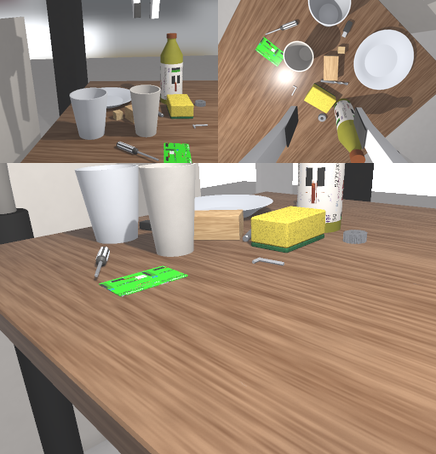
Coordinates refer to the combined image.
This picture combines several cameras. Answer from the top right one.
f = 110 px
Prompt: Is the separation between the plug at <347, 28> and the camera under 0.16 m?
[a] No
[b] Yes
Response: a

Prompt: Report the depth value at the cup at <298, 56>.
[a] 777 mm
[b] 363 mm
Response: b

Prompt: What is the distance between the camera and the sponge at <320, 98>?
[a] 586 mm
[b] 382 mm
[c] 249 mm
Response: b

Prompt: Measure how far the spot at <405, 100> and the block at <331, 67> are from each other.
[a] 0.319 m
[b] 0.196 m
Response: a

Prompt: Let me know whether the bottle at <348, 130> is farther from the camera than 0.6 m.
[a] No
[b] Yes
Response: a

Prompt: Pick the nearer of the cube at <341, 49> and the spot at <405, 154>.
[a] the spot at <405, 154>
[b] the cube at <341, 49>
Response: b

